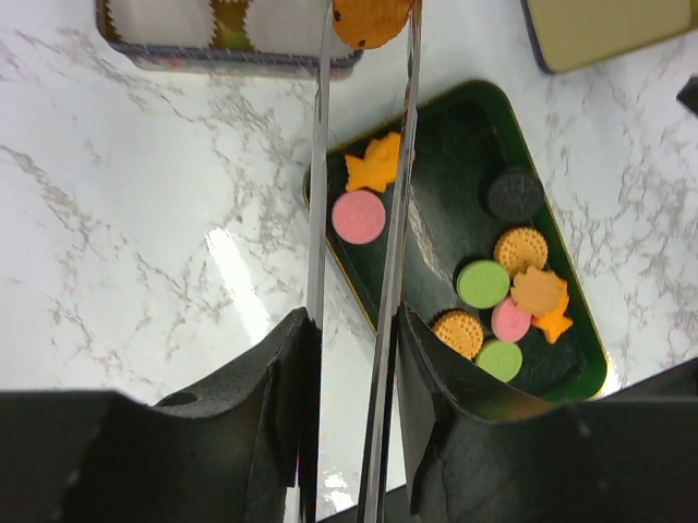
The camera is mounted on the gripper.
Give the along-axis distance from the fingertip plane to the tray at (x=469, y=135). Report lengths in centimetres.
Still 23.1 cm.
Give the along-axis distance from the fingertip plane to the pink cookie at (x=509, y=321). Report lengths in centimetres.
Still 12.0 cm.
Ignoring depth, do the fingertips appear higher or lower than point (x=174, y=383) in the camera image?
In the camera image, the fingertips appear higher than point (x=174, y=383).
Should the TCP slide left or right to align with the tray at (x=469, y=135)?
The tray at (x=469, y=135)? right.
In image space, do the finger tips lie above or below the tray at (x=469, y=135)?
In the image, the finger tips are below the tray at (x=469, y=135).
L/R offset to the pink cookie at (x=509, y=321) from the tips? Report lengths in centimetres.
13.9 cm to the right or so.
